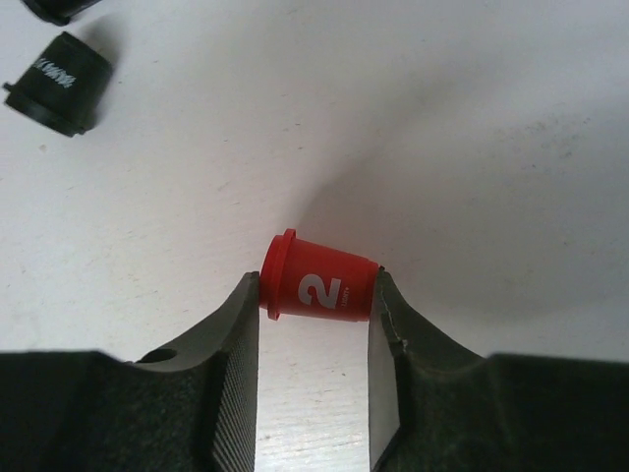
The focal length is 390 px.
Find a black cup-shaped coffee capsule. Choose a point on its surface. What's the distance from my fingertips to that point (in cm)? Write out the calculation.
Where the fingertips would meet: at (302, 285), depth ≈ 14.9 cm
Black cup-shaped coffee capsule: at (60, 90), depth ≈ 17.6 cm
Ahead = object depth - fingertip depth = 17.6 - 14.9 = 2.7 cm
Right of the fingertips ≈ -11.3 cm
Down from the fingertips ≈ -8.6 cm
Distance = √(ahead² + right² + down²) = √(2.7² + (-11.3)² + (-8.6)²) = 14.5 cm
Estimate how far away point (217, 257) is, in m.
0.19
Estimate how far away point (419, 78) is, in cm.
16.2
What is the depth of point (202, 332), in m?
0.09
